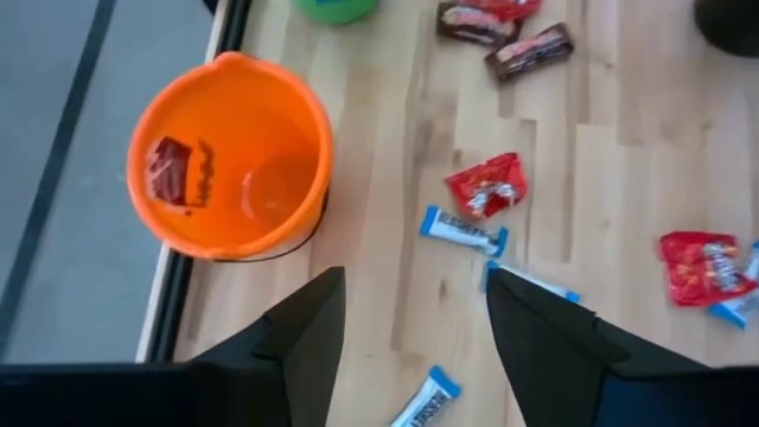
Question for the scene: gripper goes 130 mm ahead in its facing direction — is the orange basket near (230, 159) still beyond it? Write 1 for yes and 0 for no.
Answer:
1
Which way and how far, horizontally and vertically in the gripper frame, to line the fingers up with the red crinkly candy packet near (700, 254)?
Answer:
293 mm right and 103 mm down
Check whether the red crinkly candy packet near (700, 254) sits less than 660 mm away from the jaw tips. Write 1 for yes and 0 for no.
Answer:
1
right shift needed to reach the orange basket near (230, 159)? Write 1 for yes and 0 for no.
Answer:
0
